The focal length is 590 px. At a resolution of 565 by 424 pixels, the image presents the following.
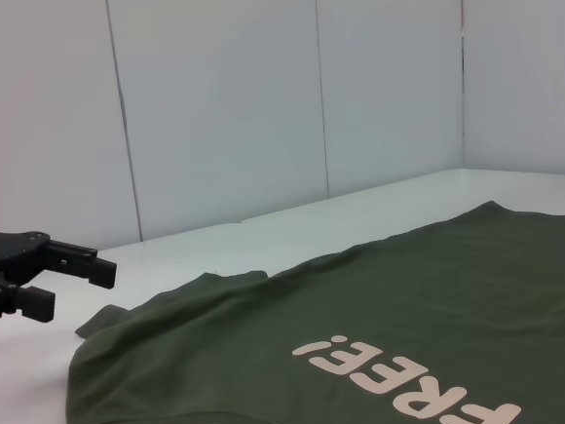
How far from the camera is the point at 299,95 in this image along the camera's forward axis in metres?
1.053

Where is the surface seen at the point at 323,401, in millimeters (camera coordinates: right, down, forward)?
(27, 124, 388)

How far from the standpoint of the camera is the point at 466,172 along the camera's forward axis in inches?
49.86

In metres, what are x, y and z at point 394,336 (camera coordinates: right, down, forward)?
(0.090, 0.101, 0.478)

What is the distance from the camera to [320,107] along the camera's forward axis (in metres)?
1.082

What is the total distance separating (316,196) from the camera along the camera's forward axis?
3.627ft

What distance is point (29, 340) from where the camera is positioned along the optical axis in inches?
21.47

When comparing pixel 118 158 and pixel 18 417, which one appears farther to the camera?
pixel 118 158

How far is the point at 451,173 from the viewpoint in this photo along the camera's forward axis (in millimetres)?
1255

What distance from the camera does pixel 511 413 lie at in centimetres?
35.5

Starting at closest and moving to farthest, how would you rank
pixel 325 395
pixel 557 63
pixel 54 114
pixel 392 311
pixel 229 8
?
pixel 325 395, pixel 392 311, pixel 54 114, pixel 229 8, pixel 557 63

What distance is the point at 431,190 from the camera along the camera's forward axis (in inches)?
42.91

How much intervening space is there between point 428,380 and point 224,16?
28.26 inches

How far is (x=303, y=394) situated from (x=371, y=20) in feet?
2.903

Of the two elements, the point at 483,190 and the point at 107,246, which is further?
the point at 483,190

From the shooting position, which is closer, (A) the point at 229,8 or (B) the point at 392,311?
(B) the point at 392,311

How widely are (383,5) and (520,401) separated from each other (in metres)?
0.922

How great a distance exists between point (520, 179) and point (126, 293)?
31.12 inches

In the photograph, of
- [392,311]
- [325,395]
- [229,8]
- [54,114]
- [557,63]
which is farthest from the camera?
[557,63]

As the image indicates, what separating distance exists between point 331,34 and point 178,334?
73.7cm

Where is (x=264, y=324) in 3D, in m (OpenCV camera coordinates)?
(-0.016, 0.099, 0.519)

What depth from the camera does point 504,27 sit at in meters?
1.179

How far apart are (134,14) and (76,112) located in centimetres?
16.8
